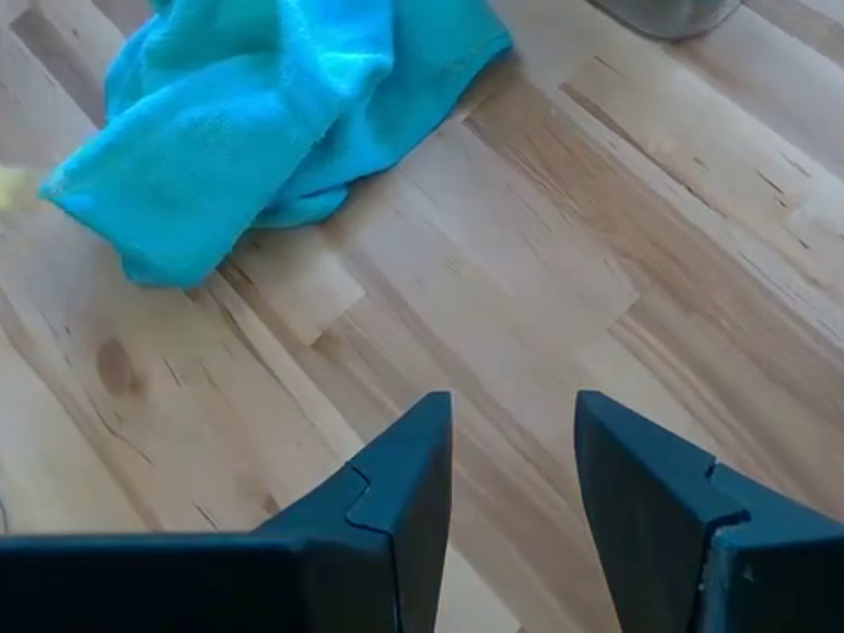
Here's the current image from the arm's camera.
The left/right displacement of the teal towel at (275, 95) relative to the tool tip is 90 mm left.
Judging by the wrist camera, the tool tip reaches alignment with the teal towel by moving up.
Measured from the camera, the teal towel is 234 mm away.
